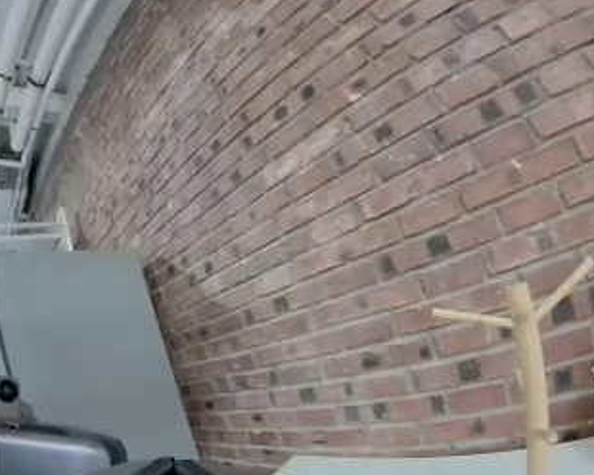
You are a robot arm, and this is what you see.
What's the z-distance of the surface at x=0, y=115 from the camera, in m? roughly 0.967 m
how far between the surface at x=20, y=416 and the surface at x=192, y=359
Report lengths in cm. roughly 80.2 cm
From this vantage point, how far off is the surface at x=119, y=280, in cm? roughly 78.3 cm
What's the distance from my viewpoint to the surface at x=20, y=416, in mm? roughly 109 mm
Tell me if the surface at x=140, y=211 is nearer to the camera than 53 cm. no
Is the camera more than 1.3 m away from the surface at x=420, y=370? no
